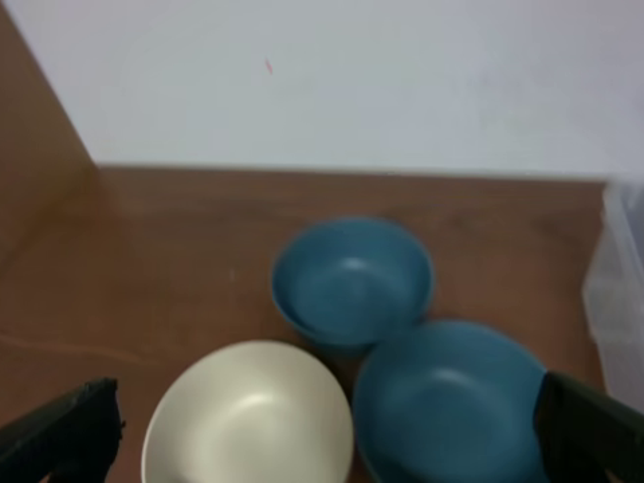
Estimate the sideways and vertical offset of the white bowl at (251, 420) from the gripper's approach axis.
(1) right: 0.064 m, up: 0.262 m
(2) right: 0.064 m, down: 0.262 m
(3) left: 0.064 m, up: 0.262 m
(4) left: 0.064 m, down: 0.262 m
4
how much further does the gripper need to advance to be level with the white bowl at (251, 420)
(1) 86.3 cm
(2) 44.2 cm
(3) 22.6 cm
3
